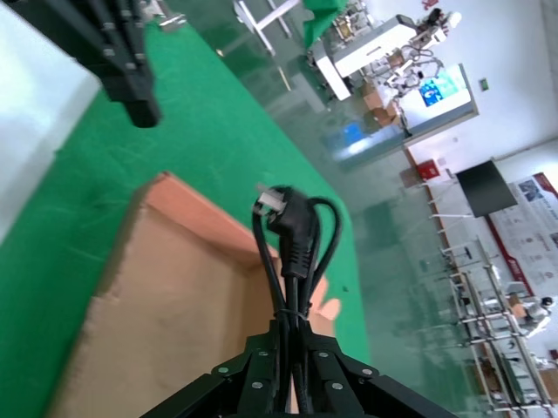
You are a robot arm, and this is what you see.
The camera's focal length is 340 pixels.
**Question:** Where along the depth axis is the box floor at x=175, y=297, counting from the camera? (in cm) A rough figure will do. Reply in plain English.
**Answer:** The camera sees the box floor at x=175, y=297 at a depth of 33cm.

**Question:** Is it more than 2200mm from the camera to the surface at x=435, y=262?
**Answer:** yep

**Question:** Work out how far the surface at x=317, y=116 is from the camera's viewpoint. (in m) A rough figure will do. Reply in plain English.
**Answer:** The camera is separated from the surface at x=317, y=116 by 3.64m.

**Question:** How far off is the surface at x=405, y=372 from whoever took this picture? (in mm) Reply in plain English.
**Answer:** From the viewpoint of this photo, the surface at x=405, y=372 is 2756mm away.

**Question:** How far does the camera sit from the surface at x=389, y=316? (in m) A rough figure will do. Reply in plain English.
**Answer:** From the viewpoint of this photo, the surface at x=389, y=316 is 2.93m away.

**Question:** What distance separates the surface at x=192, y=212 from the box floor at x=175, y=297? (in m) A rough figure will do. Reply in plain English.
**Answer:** The surface at x=192, y=212 and the box floor at x=175, y=297 are 0.09m apart.

